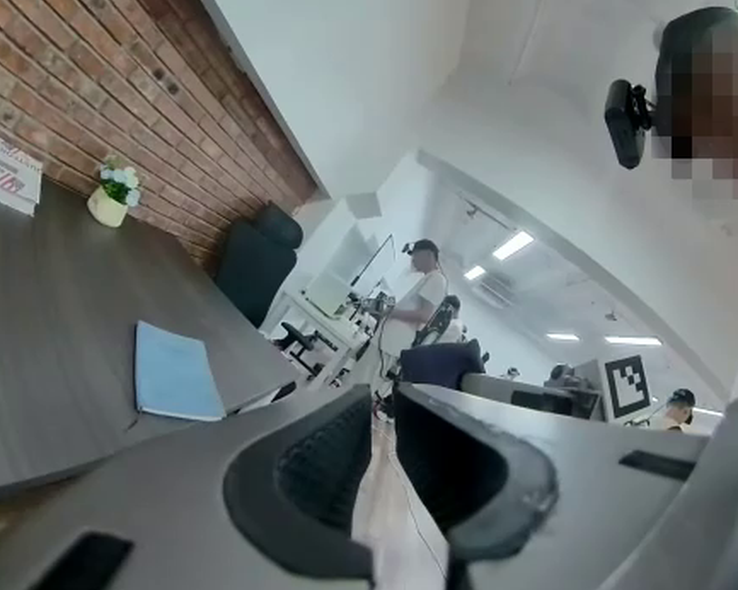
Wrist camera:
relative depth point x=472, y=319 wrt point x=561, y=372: 465 cm.
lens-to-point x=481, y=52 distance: 147 cm.
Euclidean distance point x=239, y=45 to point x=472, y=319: 516 cm.
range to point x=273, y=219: 127 cm.
